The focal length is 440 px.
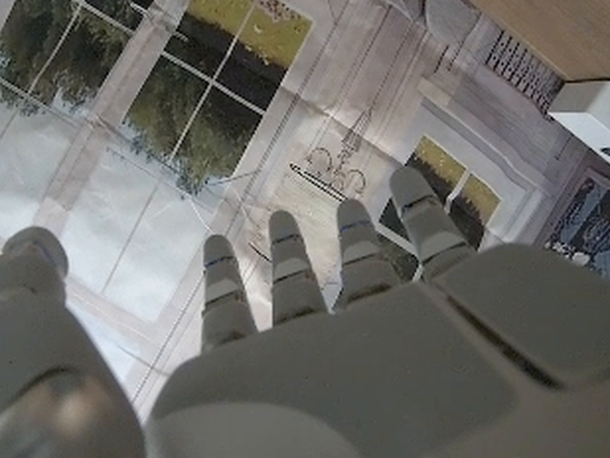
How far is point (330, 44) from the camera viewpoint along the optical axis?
0.556 metres

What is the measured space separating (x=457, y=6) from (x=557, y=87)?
0.179m

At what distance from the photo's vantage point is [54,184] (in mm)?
488

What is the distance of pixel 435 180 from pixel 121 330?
0.453 m

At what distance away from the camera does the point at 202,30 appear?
1.739 feet

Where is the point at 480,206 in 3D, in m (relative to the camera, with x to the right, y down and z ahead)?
(0.237, -0.031, 0.658)

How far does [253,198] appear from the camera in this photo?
542 mm

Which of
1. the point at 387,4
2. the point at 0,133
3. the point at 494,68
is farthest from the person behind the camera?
the point at 494,68

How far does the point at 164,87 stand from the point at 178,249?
18.5 cm

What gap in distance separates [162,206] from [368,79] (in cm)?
29.4

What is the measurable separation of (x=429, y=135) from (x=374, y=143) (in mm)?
79

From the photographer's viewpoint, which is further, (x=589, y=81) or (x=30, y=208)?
(x=589, y=81)

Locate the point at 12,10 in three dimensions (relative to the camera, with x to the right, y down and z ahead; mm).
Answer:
(-368, -254, 494)

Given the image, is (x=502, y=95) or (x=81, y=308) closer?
(x=81, y=308)

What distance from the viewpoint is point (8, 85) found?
0.489 metres

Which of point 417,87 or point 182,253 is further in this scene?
point 417,87

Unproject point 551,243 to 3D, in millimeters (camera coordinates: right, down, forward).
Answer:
(355, 18, 718)

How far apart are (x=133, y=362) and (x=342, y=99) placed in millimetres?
416

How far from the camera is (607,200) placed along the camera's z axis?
711 millimetres

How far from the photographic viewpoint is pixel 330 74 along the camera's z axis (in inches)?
21.85

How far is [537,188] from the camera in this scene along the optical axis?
684 mm

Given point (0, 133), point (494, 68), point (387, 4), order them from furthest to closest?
point (494, 68) > point (387, 4) > point (0, 133)

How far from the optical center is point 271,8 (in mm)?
543
